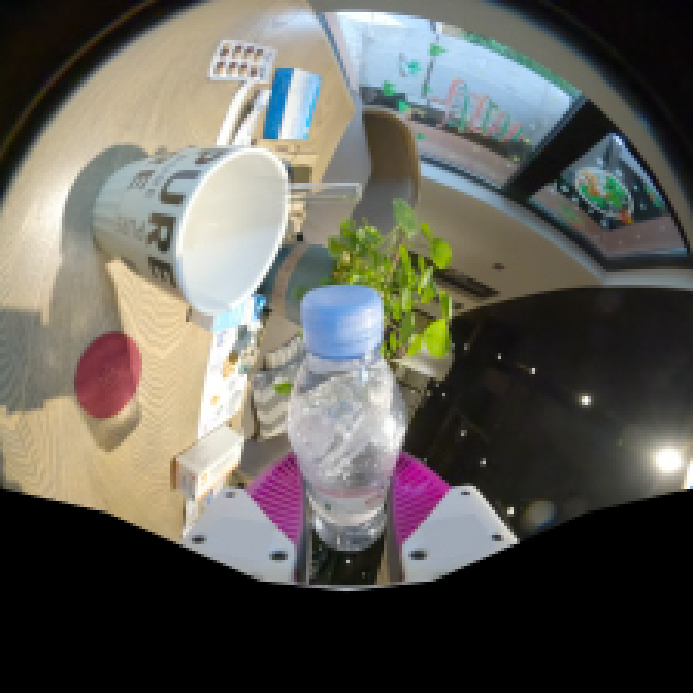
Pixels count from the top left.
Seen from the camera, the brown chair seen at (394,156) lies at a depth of 104.3 centimetres.
